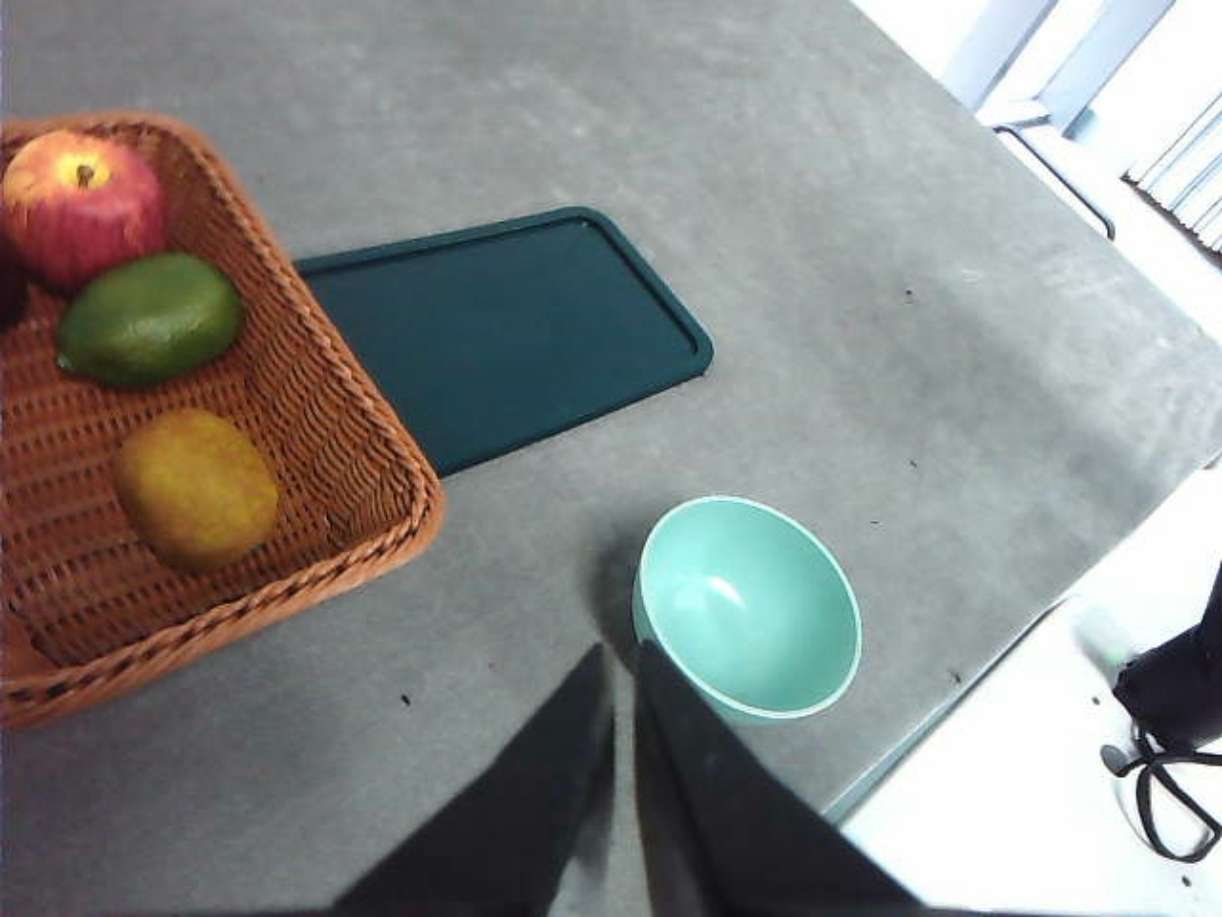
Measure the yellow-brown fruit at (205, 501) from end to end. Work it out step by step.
True span ~ 6.8 cm
Opposite edges: (150, 422), (245, 557)
Span in the image = sqrt((245 - 150)**2 + (557 - 422)**2) = 165 px
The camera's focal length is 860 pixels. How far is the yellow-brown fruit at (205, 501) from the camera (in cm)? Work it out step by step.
Distance = focal length * true span / span in the image = 860 * 6.8 / 165 = 35.4 cm
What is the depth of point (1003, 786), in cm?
48.2
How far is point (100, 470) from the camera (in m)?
0.398
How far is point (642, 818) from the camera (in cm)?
11.7
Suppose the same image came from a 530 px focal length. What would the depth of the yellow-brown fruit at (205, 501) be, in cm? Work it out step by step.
Distance = focal length * true span / span in the image = 530 * 6.8 / 165 = 21.8 cm
